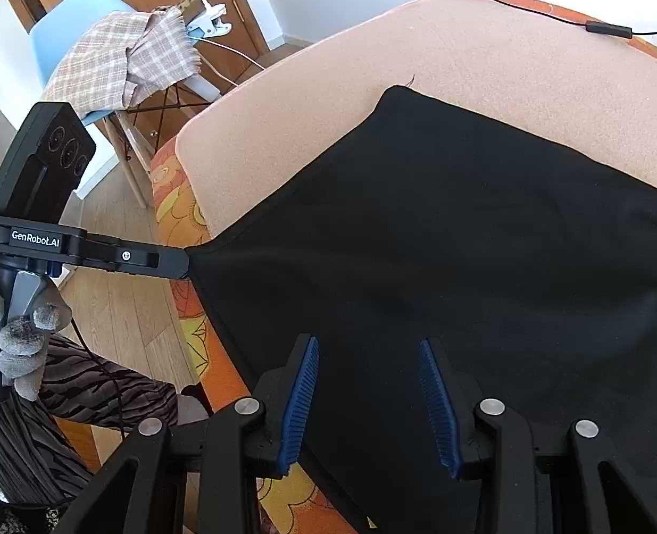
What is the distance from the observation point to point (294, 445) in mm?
77

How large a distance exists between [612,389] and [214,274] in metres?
0.240

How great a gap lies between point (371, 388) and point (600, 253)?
142 mm

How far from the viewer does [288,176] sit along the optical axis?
24.2cm

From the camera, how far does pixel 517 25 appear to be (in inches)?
10.50

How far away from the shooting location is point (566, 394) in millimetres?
109

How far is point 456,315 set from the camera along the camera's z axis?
148 mm

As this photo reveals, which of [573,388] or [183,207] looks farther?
[183,207]

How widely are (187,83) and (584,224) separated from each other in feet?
2.961

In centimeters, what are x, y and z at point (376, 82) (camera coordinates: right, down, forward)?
(4.1, -17.2, 26.9)

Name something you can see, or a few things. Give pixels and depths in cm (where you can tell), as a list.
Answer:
- beige blanket (522, 74): 22.0 cm
- cable (607, 28)
- black pants (469, 272): 15.5 cm
- checked cloth (113, 48)

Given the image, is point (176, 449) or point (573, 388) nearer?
point (176, 449)

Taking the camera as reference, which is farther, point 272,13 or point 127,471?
point 272,13

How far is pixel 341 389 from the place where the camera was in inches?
5.93

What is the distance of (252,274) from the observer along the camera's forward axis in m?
0.202

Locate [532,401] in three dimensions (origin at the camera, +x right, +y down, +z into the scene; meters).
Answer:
(0.088, 0.060, 0.115)

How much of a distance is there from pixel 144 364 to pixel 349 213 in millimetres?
821

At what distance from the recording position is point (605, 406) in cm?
9.6
